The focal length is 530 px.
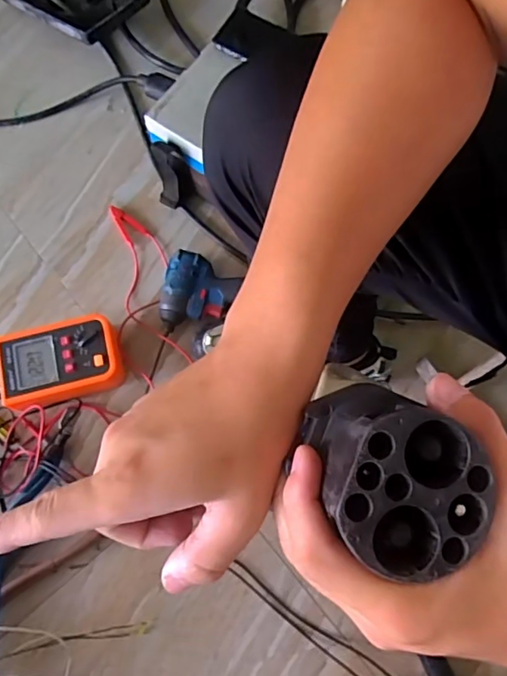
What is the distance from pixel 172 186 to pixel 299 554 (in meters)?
0.726

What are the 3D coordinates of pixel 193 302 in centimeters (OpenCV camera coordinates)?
(-9.0, -5.5, 80.0)

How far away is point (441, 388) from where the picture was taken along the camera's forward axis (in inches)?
8.87

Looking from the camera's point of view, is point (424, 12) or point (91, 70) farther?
point (91, 70)

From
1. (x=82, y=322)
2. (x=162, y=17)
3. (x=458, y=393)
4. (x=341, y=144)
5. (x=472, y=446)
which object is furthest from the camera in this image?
(x=162, y=17)

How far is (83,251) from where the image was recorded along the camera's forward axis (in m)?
0.873

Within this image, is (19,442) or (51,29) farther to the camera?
(51,29)

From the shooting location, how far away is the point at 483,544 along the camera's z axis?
0.201m

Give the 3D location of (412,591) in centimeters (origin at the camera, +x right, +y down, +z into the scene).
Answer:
(5.9, 9.2, 19.7)

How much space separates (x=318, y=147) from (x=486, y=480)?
166mm

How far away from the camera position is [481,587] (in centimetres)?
20.0

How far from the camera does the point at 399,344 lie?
807 mm

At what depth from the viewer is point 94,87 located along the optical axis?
949mm

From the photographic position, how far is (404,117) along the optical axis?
9.70 inches

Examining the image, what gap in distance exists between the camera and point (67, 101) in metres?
0.959

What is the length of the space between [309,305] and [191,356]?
22.13 inches

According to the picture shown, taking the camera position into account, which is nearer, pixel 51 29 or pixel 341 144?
pixel 341 144

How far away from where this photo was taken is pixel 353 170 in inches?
9.59

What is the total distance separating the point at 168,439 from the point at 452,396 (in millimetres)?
122

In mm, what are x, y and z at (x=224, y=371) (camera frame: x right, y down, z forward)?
(-13, 15, 241)

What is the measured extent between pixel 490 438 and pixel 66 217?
32.68 inches

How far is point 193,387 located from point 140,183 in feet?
2.458

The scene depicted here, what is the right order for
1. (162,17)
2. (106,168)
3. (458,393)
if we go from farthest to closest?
(162,17)
(106,168)
(458,393)
